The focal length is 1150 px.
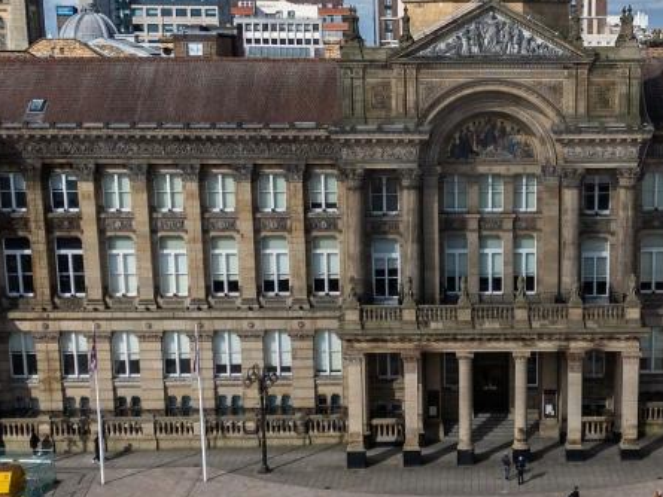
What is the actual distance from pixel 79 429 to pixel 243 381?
8.33 metres

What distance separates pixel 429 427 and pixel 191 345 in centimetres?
1300

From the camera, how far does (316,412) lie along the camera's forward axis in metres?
59.9

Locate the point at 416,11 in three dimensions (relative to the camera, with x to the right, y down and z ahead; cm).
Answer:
(502, -1382, 6719)

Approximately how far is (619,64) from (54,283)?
30.6m

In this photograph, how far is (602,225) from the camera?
5619 centimetres

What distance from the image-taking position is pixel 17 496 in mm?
53259

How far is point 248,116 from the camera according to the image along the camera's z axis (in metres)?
60.2

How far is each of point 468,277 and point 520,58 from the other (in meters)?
11.2

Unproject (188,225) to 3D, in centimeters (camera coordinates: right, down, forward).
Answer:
(-703, -115, 6022)

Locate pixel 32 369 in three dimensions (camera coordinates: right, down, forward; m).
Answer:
(-15.12, 6.30, 62.46)

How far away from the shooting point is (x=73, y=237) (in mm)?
61165

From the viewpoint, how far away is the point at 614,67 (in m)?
53.6

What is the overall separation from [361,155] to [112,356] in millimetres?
17137

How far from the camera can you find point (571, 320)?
54033mm

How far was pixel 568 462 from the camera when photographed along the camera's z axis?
180 ft

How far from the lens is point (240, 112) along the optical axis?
60.5 metres

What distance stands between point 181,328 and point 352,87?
1561cm
